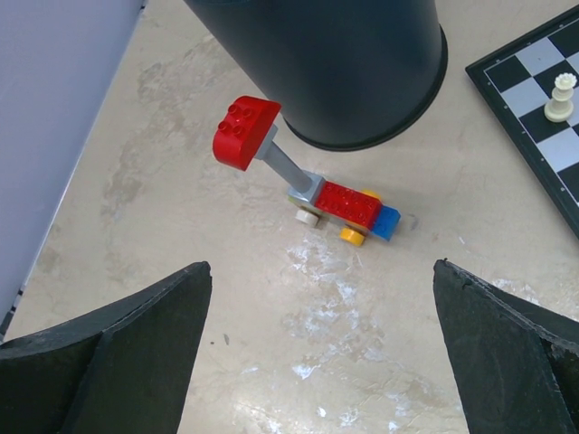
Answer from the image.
Q1. Looking at this photo, is the spot at x=130, y=306 or the spot at x=31, y=318 farther from where the picture was taken?
A1. The spot at x=31, y=318.

Q2. Distance of the spot at x=121, y=234 from the lens?
A2. 0.641 m.

Q3. Which object has the greater depth, the spot at x=70, y=298 or the spot at x=59, y=341?
A3. The spot at x=70, y=298.

Q4. Compute the depth of the spot at x=350, y=165 in camera coordinates.
A4. 0.488 m.

Q5. How much distance separates the camera from the spot at x=158, y=71?
A5. 0.723 m.

Q6. Q: distance between the spot at x=70, y=298 and the spot at x=158, y=71?
A6. 0.413 m.

